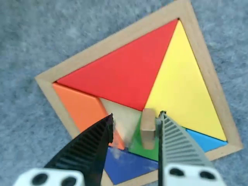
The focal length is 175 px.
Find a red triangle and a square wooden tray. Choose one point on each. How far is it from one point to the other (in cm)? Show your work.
Red triangle: at (120, 75), depth ≈ 12.8 cm
Square wooden tray: at (116, 44), depth ≈ 12.3 cm
Gap in the image plane ≈ 2.2 cm
Depth gap = 12.8 − 12.3 = 0.5 cm
Total distance = √(gap in the image plane² + depth gap²) = √(2.2² + 0.5²) = 2.3 cm
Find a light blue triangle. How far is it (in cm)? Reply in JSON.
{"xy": [205, 141], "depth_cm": 13.6}
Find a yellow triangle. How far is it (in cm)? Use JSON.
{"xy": [182, 85], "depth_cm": 12.7}
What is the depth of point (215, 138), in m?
0.137
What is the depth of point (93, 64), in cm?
12.8
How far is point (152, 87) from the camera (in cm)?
12.8
